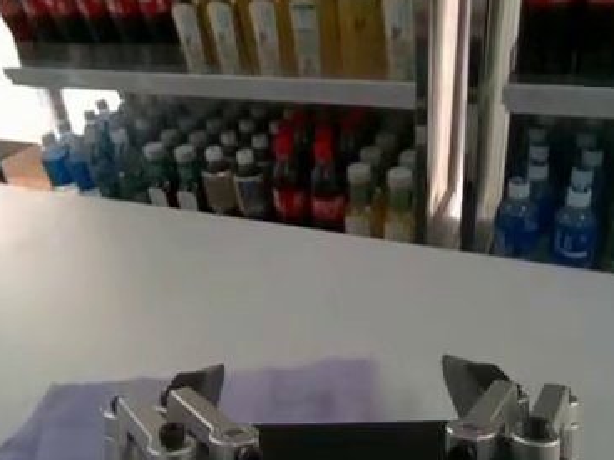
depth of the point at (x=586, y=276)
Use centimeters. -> The camera is 28.5 cm from the point at (x=586, y=276).
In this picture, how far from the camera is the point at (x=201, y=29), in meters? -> Around 0.922 m.
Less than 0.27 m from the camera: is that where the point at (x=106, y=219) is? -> no
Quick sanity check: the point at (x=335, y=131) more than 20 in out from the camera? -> yes
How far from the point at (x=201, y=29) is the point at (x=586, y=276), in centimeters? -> It's about 79.4 cm.
